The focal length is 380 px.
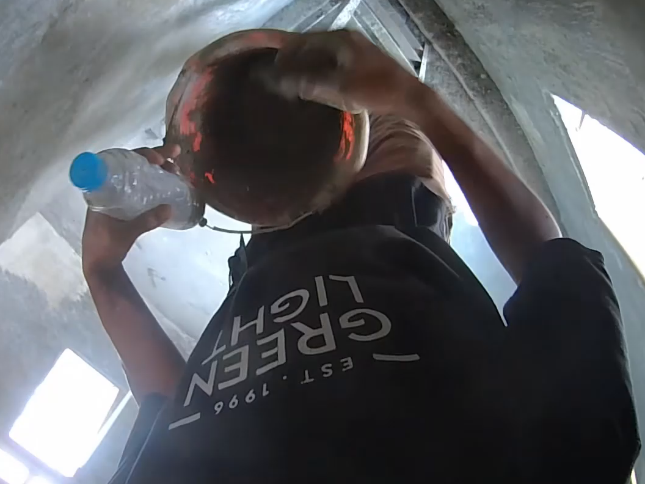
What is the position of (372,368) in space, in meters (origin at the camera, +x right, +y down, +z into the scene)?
(0.034, 0.082, 0.236)

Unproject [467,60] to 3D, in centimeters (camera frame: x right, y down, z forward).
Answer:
(96.0, -110.4, 205.7)

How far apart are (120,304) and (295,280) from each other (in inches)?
8.32

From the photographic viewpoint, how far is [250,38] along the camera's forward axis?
0.423 metres

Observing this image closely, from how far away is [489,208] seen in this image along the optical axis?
0.347 m

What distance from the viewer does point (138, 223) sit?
13.12 inches

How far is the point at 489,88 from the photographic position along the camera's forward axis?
7.165ft

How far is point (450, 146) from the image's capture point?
0.323m

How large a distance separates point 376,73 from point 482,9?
145.5 cm

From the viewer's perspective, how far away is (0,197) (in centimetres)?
75.7

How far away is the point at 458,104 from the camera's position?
2.342 metres

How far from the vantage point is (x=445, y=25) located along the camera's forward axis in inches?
77.64

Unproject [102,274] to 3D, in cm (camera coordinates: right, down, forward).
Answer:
(-23.4, 3.9, 35.4)

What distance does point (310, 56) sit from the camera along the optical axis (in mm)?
320
